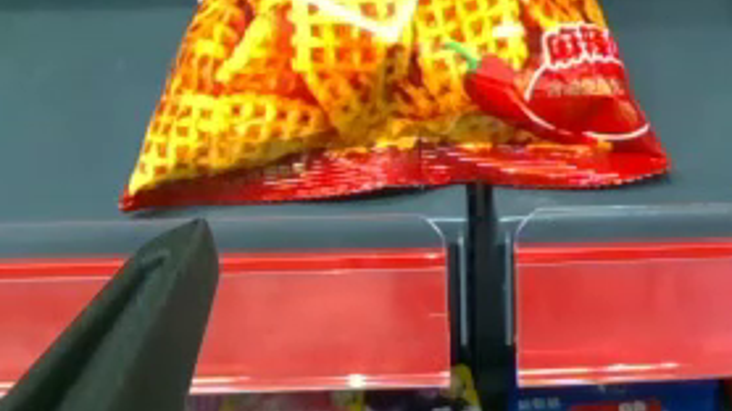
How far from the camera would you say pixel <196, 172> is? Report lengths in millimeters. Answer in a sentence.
In this image, the depth of pixel <196, 172> is roughly 246mm.

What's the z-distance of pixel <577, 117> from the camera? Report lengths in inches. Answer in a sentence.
Pixel <577, 117> has a depth from the camera of 9.6in.

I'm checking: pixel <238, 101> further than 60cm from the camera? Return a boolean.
false

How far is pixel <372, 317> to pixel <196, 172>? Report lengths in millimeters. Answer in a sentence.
The estimated distance from pixel <196, 172> to pixel <372, 317> is 62mm.

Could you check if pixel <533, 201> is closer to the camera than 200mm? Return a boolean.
false

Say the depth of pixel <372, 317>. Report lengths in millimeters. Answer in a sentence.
Along the camera's viewing axis, pixel <372, 317> is 246mm out.

